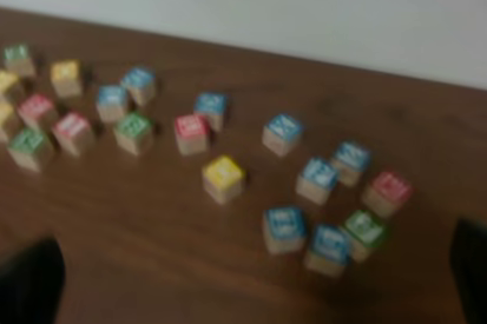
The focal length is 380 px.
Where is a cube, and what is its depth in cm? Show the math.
Pixel: (222, 172)
Opposite edges: (208, 165), (238, 195)
Apparent size = √((238 - 208)² + (195 - 165)²) = 42 px
Actual size ≈ 4.5 cm
Distance = focal length · actual size / apparent size = 380 · 4.5 / 42 = 40.7 cm
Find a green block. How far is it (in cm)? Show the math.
Pixel: (363, 226)
Opposite edges: (350, 215), (381, 240)
Apparent size = √((381 - 350)² + (240 - 215)²) = 40 px
Actual size ≈ 3.5 cm
Distance = focal length · actual size / apparent size = 380 · 3.5 / 40 = 33.2 cm
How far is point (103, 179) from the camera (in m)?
0.414
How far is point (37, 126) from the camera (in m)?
0.441
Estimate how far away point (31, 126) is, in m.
0.449
